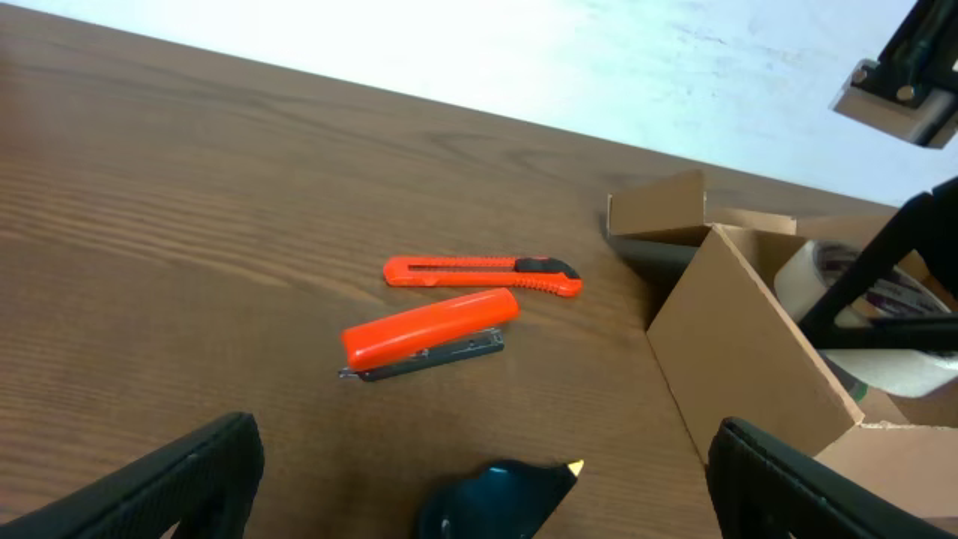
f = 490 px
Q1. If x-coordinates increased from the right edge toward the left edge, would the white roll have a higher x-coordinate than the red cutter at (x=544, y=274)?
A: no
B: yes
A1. A

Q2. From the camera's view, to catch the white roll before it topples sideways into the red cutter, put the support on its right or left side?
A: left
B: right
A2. A

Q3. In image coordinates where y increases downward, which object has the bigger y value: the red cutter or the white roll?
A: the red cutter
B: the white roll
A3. B

